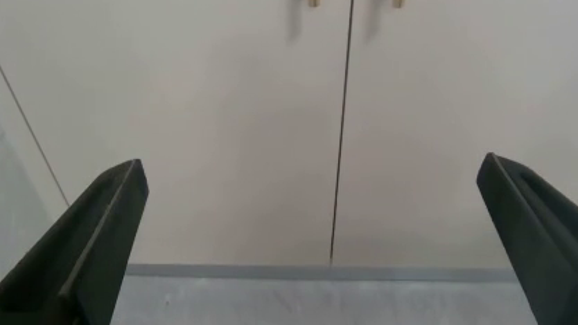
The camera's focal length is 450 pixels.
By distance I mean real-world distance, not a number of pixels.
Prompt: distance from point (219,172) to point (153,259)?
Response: about 8.2 inches

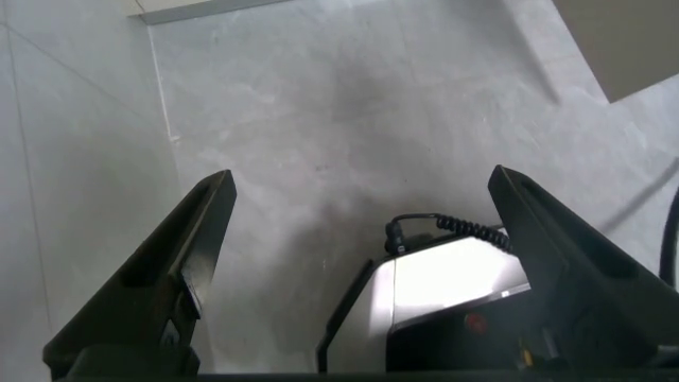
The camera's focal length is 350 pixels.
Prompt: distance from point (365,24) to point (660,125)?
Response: about 27.4 inches

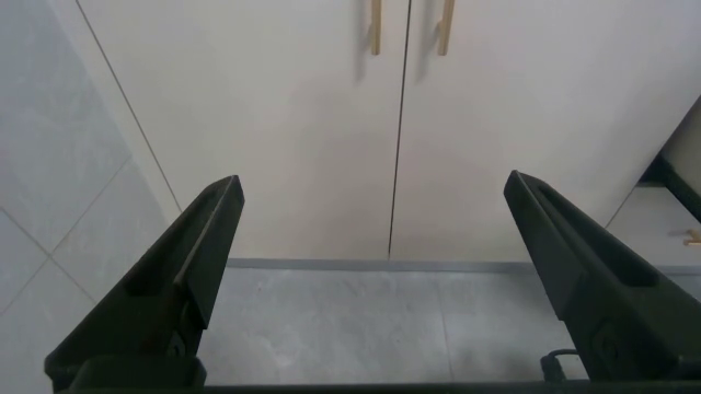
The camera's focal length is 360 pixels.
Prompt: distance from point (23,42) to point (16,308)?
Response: about 11.2 inches

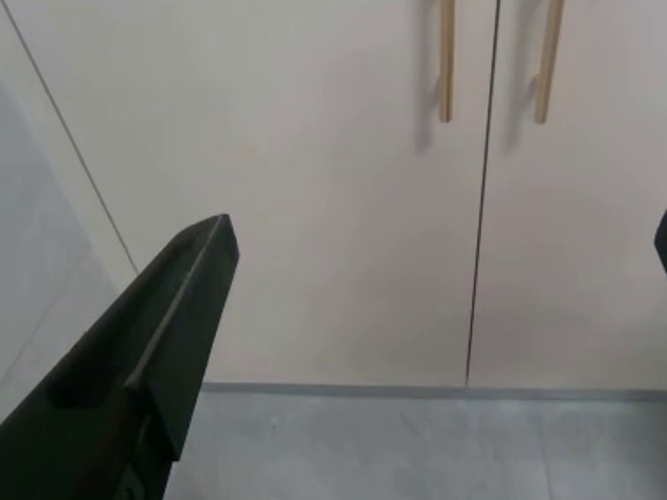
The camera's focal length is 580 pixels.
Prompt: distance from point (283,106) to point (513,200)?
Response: about 8.5 inches

